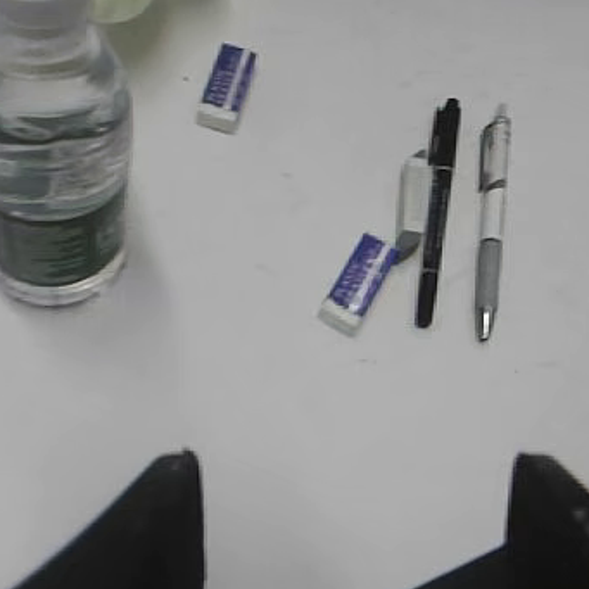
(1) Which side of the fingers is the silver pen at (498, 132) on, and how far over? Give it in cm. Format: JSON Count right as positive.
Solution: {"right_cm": 9}
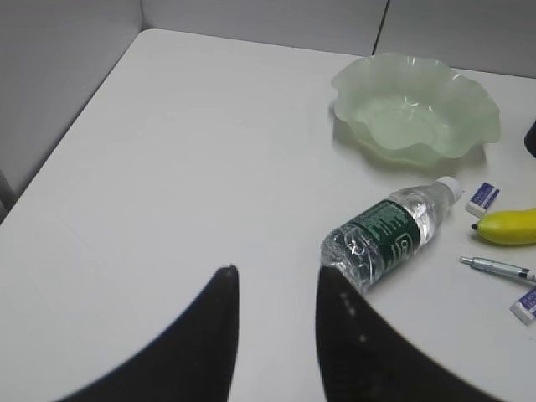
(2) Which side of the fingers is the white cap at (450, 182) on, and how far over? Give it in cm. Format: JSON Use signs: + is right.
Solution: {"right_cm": 18}
